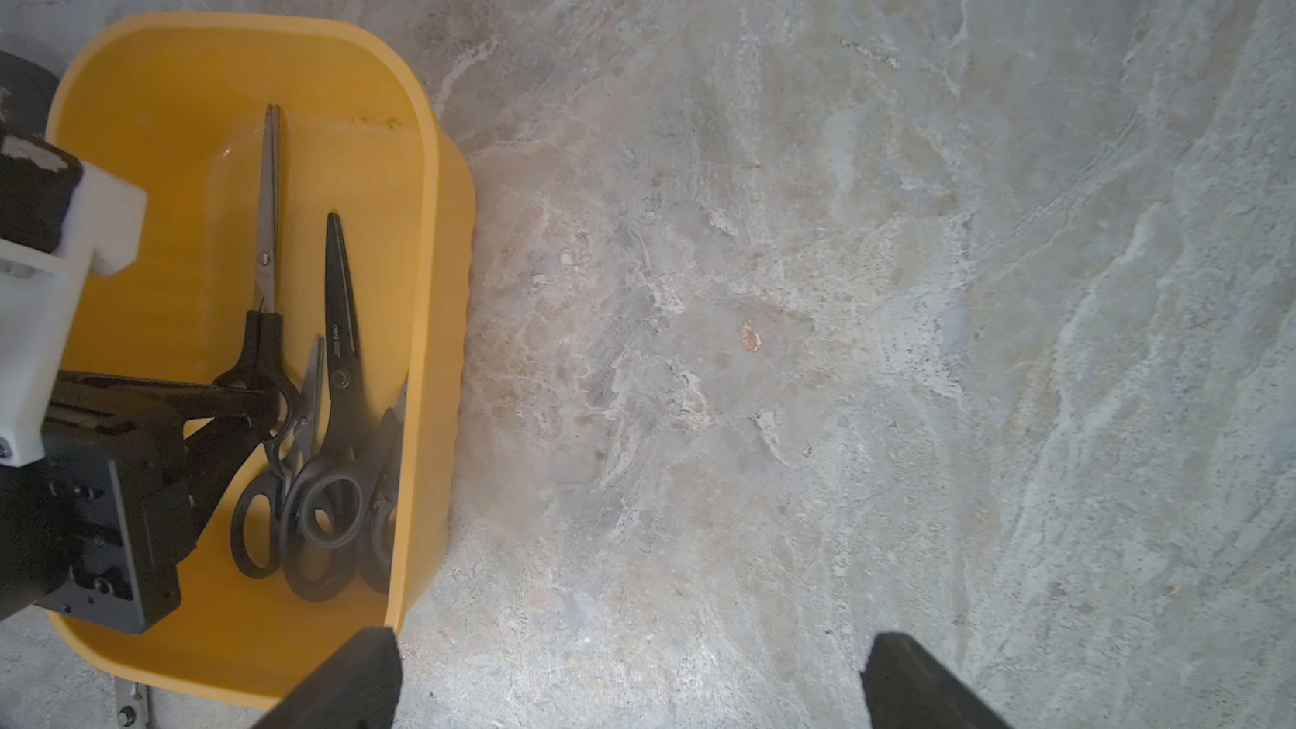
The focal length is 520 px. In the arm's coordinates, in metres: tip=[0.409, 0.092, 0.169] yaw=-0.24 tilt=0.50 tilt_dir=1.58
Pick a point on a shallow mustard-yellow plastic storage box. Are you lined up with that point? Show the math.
Shallow mustard-yellow plastic storage box: pixel (168, 90)
Spot straight below the gripper: (676, 476)
Gap right in the picture ~ -0.221 m
Gap up in the picture ~ 0.162 m
Picture right, in the arm's axes = (cos(yaw), sin(yaw)) = (cos(-0.24), sin(-0.24)) = (0.971, -0.238)
Picture up, in the arm's axes = (-sin(yaw), cos(yaw)) = (0.238, 0.971)
Move = gap right * picture right + gap up * picture up = -0.221 * (0.971, -0.238) + 0.162 * (0.238, 0.971) = (-0.176, 0.210) m
New position = tip + move = (0.409, 0.092) + (-0.176, 0.210) = (0.233, 0.302) m
Length of the move = sqrt((-0.176)**2 + 0.210**2) = 0.274 m
Lined up (within 0.02 m)? 0.274 >= 0.02, so no
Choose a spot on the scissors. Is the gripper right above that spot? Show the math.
Scissors: pixel (257, 371)
Spot straight below the gripper: (676, 476)
Gap right in the picture ~ -0.207 m
Gap up in the picture ~ 0.046 m
Picture right, in the arm's axes = (cos(yaw), sin(yaw)) = (cos(-0.24), sin(-0.24)) = (0.971, -0.238)
Picture up, in the arm's axes = (-sin(yaw), cos(yaw)) = (0.238, 0.971)
Move = gap right * picture right + gap up * picture up = -0.207 * (0.971, -0.238) + 0.046 * (0.238, 0.971) = (-0.190, 0.094) m
New position = tip + move = (0.409, 0.092) + (-0.190, 0.094) = (0.219, 0.186) m
Length of the move = sqrt((-0.190)**2 + 0.094**2) = 0.212 m
Lined up (within 0.02 m)? 0.212 >= 0.02, so no
